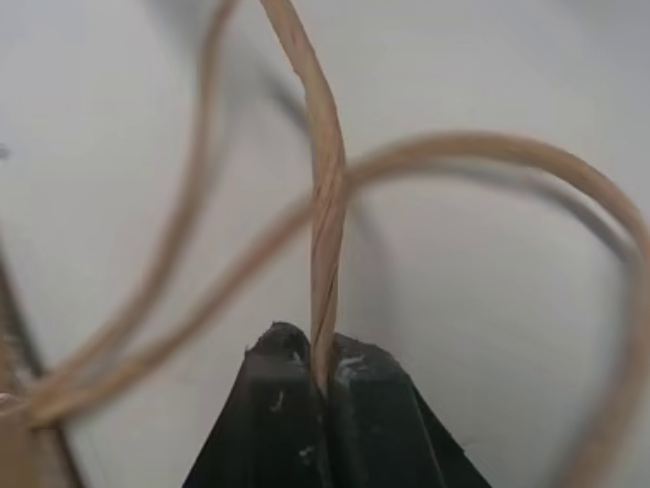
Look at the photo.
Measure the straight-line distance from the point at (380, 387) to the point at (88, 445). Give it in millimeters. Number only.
64
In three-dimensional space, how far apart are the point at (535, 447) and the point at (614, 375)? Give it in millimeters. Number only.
14
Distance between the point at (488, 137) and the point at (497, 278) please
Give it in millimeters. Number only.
23
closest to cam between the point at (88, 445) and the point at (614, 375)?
point at (614, 375)
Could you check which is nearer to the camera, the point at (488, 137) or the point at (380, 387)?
point at (380, 387)
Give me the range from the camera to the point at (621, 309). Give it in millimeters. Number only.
94
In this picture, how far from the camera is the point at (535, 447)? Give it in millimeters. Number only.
89
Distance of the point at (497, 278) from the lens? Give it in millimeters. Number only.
102
